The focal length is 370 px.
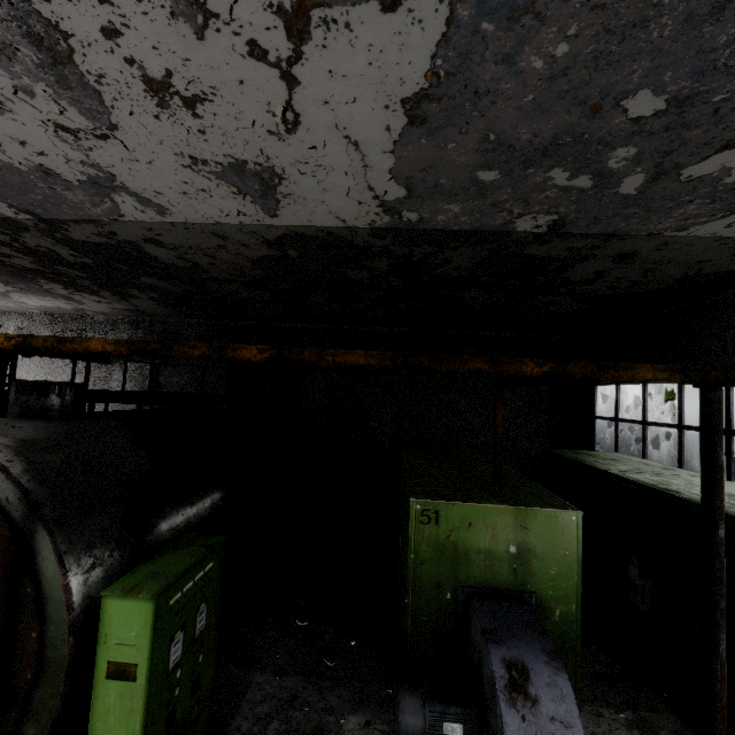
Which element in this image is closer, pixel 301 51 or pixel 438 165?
pixel 301 51

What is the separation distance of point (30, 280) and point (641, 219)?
1448cm

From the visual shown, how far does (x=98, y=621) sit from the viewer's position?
3.34m

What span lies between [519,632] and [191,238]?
7.58 m

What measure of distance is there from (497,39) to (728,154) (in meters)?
2.97

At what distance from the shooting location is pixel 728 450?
7.86 meters

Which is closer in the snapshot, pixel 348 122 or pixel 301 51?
pixel 301 51

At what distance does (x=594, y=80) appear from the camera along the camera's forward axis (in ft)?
9.89

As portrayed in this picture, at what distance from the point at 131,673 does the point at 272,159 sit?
17.0 feet

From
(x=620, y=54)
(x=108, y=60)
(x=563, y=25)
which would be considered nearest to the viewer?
(x=563, y=25)

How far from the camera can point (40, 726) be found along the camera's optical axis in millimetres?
3039

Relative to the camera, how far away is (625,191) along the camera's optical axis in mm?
4527

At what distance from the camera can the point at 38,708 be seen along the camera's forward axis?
3.05 m

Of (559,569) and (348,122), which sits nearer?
(348,122)

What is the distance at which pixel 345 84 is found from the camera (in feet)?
10.4

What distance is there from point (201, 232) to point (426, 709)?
7261 mm

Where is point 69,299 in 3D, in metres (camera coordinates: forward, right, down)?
(12.67, -10.28, -2.36)

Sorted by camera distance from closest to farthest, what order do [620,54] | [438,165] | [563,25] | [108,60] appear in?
1. [563,25]
2. [620,54]
3. [108,60]
4. [438,165]

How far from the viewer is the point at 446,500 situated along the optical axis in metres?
4.51

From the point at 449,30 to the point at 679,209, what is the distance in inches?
165

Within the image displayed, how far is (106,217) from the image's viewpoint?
6.08 metres

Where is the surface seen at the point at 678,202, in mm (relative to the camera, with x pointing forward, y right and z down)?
(4715, 3986, -2114)

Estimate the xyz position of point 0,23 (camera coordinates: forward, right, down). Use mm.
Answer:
(2801, -2796, -2621)
